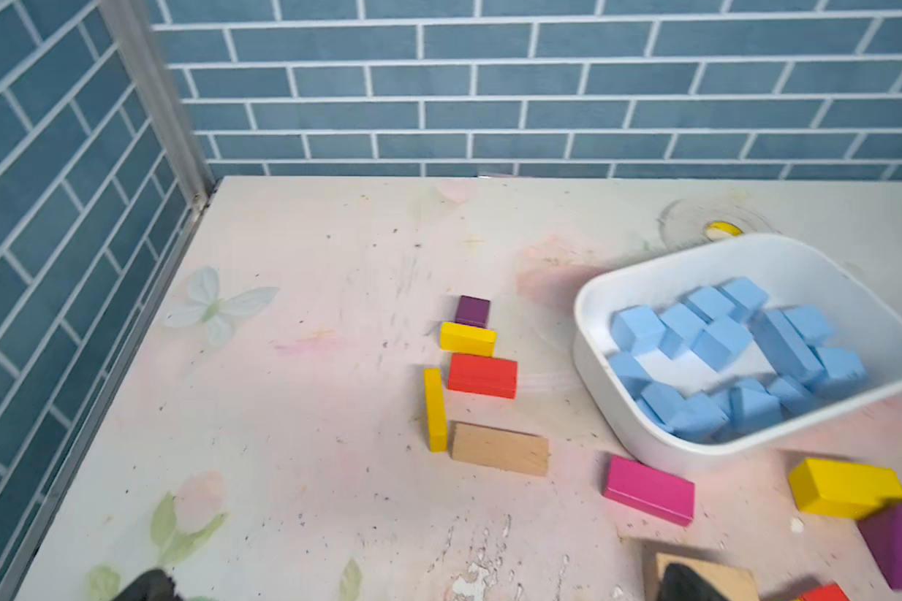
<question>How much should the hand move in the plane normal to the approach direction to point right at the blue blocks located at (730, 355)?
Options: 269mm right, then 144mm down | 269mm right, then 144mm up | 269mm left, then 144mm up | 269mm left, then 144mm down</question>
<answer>269mm right, then 144mm down</answer>
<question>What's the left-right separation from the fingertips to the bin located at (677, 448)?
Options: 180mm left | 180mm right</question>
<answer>180mm right</answer>
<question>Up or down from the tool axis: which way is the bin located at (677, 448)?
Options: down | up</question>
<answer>down</answer>
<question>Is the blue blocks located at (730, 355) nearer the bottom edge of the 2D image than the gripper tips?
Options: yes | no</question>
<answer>no</answer>
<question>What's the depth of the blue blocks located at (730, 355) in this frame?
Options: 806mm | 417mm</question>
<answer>417mm</answer>
